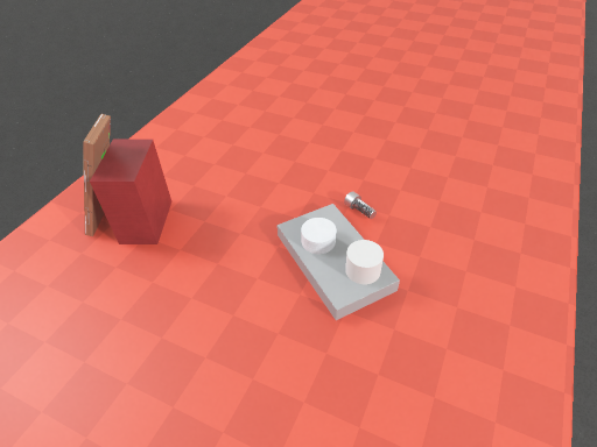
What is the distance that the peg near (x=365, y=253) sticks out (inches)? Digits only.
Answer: 1.0
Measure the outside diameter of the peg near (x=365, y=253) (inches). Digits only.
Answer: 1.4
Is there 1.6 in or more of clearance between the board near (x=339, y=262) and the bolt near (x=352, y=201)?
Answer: No
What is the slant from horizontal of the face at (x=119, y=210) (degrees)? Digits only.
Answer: 90
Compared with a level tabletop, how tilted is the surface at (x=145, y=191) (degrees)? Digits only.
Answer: 90
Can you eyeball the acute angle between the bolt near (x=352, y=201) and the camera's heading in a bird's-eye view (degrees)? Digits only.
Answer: 39
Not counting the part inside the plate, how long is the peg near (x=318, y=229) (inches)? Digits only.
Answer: 0.7
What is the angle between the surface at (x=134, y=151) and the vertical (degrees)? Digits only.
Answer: 90
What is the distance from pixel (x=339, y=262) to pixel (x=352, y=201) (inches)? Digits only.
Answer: 3.8
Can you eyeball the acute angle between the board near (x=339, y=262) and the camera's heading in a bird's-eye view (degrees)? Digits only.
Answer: 27
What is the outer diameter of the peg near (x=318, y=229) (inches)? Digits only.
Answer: 1.4
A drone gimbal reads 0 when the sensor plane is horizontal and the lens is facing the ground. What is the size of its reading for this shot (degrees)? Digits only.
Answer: 44
